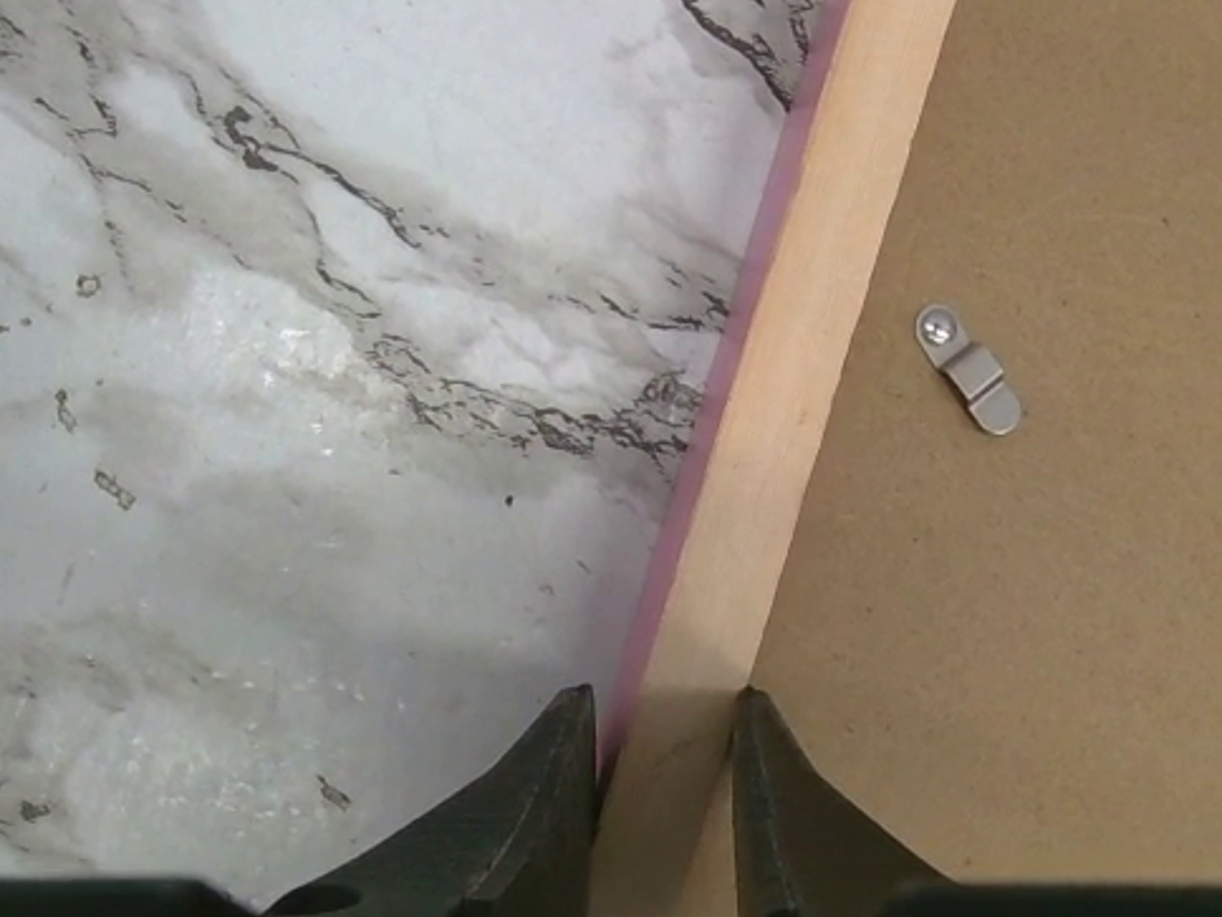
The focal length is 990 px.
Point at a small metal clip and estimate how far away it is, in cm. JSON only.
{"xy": [968, 362], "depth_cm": 15.8}
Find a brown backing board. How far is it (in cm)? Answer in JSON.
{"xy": [1170, 632], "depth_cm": 17.3}
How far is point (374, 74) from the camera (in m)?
0.14
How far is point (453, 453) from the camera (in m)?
0.15
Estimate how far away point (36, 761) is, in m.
0.14
